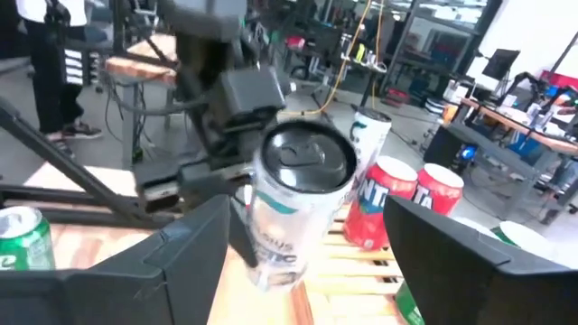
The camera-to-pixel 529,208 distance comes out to 2.955m.
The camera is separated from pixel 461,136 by 3.142m.
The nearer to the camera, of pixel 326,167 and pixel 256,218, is pixel 326,167.
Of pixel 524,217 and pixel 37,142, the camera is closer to pixel 37,142.
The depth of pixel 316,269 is 0.359m.
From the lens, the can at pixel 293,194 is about 0.150m away.
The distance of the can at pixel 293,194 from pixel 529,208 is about 3.765m.
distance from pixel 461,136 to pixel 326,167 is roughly 3.520m
